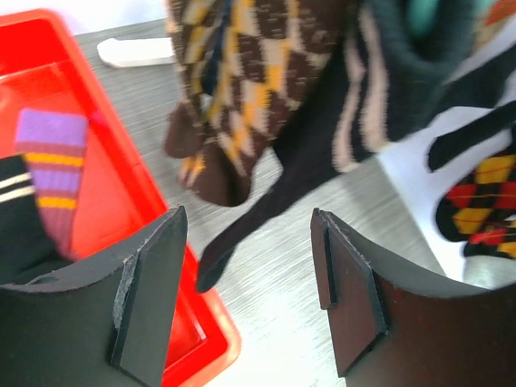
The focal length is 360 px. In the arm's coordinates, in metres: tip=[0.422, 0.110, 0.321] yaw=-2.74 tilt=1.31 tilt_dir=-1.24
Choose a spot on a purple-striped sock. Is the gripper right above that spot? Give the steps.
Purple-striped sock: pixel (51, 140)
Going straight down, the gripper lands at: (190, 288)
Gap right in the image ~ -0.174 m
Gap up in the image ~ 0.164 m
Image right, in the arm's axes = (cos(yaw), sin(yaw)) = (cos(-2.74), sin(-2.74)) = (-0.920, -0.391)
Image up, in the arm's axes = (-sin(yaw), cos(yaw)) = (0.391, -0.920)
Move = gap right * image right + gap up * image up = -0.174 * (-0.920, -0.391) + 0.164 * (0.391, -0.920) = (0.224, -0.083) m
Goal = tip + move = (0.422, 0.110) + (0.224, -0.083) = (0.646, 0.027) m
Distance to move = sqrt(0.224**2 + (-0.083)**2) = 0.239 m
Lined up (within 0.02 m)? 0.239 >= 0.02, so no
